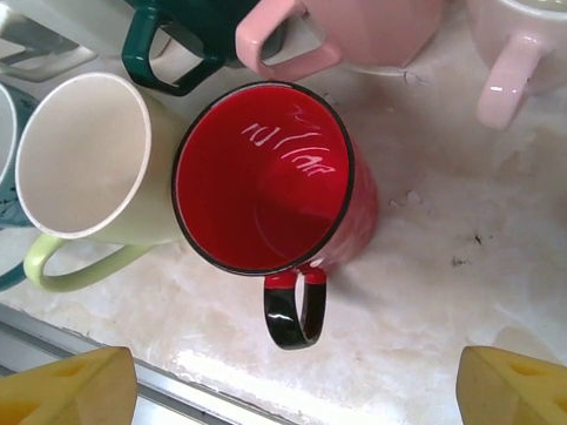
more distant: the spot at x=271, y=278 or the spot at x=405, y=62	The spot at x=405, y=62.
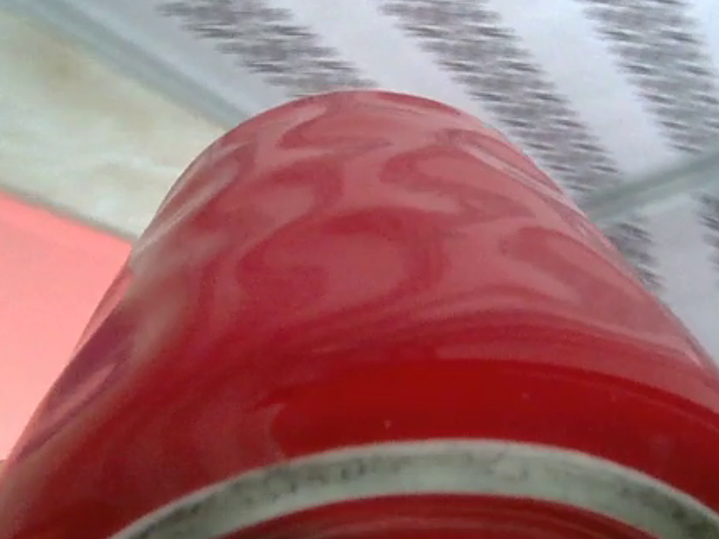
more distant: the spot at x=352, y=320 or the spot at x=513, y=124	The spot at x=513, y=124.
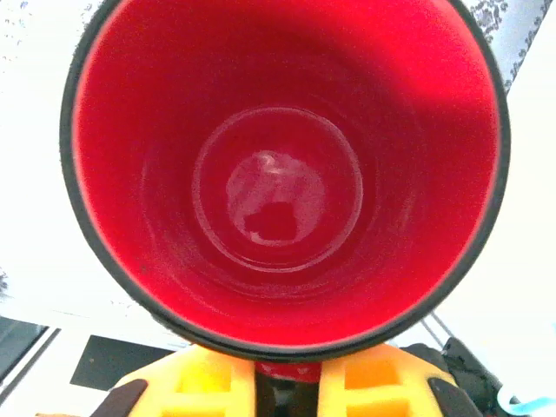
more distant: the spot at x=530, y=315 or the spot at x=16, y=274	The spot at x=16, y=274.
